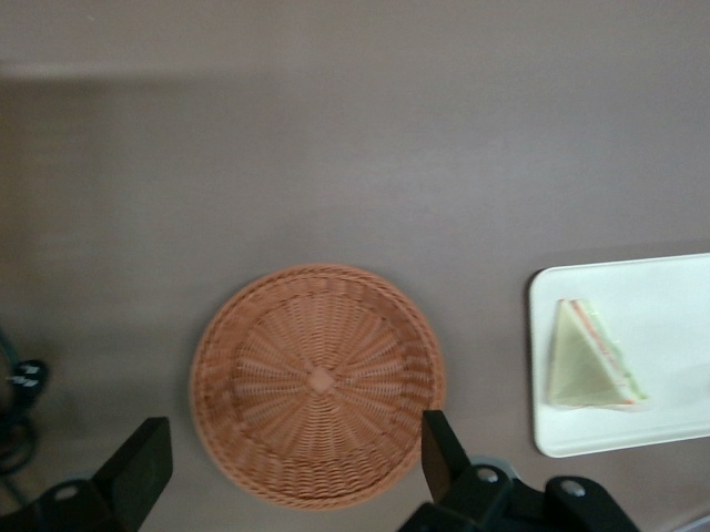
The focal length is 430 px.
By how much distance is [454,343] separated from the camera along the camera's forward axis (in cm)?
57.1

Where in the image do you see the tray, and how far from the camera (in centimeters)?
[667, 427], 61.6 centimeters

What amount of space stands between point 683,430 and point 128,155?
0.838 meters

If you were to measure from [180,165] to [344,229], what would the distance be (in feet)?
0.696

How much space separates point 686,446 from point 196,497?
0.687 meters

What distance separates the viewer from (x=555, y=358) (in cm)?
58.2

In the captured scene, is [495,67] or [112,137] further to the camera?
[495,67]

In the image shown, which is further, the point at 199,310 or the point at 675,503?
the point at 675,503

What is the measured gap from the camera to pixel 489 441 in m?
0.588

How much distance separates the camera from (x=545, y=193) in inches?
22.45

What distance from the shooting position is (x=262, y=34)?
51.6 centimetres

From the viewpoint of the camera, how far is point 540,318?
579 millimetres

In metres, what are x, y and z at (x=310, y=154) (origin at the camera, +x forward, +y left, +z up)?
(0.532, 0.059, 0.145)

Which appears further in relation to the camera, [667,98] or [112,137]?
[667,98]

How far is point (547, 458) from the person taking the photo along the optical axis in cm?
59.9

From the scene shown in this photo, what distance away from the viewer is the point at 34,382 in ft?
1.608

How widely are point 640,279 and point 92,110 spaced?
2.418ft

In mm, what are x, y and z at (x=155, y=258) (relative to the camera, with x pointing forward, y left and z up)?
(519, 245, 16)
